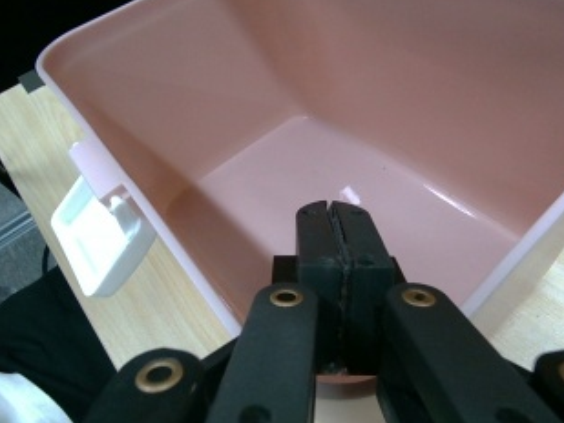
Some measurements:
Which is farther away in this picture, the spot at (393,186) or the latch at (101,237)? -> the spot at (393,186)
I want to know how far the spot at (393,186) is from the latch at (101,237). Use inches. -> Estimated: 7.2 inches.
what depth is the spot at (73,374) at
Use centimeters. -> 31.2 centimeters.
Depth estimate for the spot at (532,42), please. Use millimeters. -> Estimated at 145 millimeters.
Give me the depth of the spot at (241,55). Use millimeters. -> Around 262 millimeters.
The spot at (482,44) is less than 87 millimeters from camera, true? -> No
